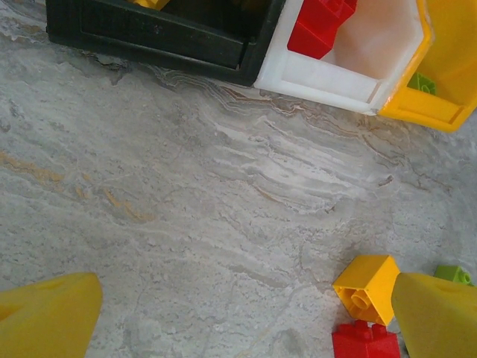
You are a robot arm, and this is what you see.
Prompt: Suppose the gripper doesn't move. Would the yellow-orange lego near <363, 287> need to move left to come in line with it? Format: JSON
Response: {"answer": true}

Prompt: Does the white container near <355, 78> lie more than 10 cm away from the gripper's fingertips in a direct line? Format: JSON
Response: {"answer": true}

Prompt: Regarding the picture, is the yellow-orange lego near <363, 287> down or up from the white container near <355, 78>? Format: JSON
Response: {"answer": "down"}

